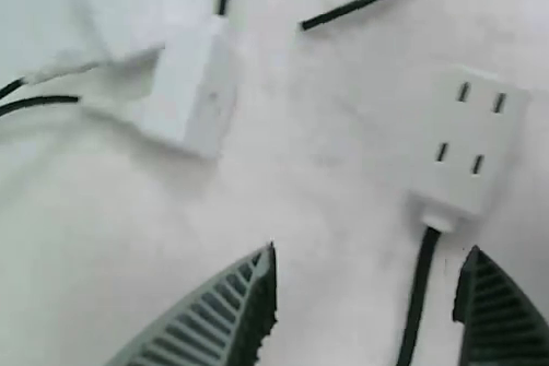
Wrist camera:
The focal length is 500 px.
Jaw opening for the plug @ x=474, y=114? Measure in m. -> 0.028 m
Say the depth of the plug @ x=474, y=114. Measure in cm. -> 16.1 cm
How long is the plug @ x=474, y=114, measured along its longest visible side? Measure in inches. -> 2.0 in
